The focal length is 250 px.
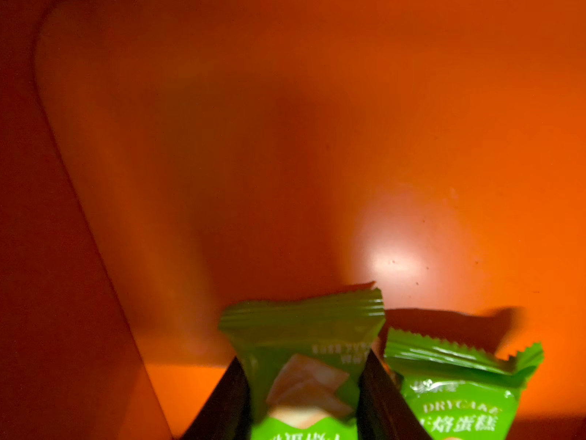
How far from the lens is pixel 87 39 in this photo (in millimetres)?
63

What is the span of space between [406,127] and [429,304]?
0.192 ft

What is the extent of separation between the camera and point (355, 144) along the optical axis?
0.226 ft

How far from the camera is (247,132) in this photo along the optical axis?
6.9cm

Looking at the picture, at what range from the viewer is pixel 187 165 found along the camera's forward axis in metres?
0.073

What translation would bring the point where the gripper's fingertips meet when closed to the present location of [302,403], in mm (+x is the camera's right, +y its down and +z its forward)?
(-2, 2, -20)

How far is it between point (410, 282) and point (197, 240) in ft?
0.238

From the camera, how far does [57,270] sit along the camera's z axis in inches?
2.72

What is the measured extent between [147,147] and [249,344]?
61 millimetres

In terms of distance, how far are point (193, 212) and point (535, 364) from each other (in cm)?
12.3

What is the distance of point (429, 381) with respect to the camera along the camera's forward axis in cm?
8.1

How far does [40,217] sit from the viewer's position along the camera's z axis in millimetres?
66

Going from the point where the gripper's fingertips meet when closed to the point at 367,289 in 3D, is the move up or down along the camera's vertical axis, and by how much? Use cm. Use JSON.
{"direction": "up", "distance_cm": 2.7}

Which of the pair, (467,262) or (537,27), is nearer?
(537,27)

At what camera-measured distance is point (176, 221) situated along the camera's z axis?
7.9cm

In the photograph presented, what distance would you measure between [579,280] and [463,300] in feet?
0.130

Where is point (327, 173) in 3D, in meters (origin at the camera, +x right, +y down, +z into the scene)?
(0.010, -0.013, 0.072)

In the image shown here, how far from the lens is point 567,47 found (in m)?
0.059

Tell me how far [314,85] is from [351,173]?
2.4 centimetres

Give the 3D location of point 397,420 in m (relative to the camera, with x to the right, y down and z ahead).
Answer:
(0.026, 0.046, 0.059)

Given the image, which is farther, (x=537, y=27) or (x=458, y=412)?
(x=458, y=412)

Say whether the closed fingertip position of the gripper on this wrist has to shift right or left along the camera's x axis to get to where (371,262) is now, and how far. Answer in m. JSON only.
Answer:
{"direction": "right", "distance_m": 0.022}

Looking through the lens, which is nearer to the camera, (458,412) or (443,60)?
(443,60)

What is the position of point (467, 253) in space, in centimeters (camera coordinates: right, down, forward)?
(5.8, 1.0, 7.9)

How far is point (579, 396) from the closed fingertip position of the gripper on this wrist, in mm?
118
